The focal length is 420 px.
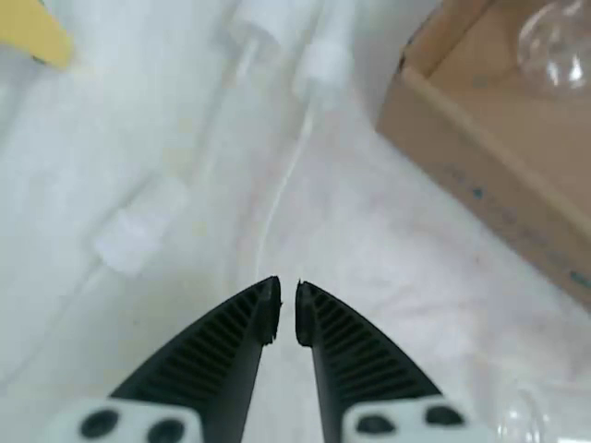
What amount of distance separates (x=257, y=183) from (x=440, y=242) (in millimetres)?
87

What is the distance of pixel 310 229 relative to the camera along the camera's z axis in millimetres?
190

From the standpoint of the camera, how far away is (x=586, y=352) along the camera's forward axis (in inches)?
6.93

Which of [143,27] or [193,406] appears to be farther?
[143,27]

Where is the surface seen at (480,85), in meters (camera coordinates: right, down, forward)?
(0.086, -0.060, 0.191)

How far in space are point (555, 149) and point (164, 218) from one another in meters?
0.178

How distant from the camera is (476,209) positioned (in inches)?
7.00

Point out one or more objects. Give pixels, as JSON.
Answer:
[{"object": "cardboard box", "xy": [488, 174]}]

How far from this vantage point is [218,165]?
19.7cm

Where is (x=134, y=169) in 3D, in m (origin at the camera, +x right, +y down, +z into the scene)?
(-0.074, -0.023, 0.199)

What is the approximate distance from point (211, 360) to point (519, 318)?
0.144m

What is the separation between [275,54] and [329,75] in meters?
0.029

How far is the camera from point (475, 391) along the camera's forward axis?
17.8 centimetres

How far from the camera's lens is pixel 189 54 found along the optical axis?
20.6cm

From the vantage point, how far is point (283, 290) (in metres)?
0.189

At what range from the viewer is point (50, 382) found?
190 millimetres
